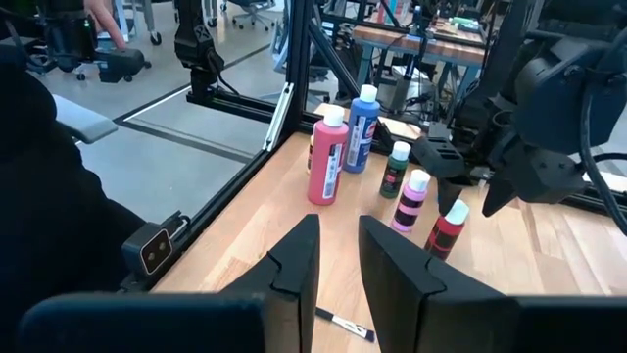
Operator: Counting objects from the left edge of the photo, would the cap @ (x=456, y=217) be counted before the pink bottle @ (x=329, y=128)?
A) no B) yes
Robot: A
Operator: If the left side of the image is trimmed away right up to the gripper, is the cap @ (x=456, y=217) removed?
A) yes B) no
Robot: B
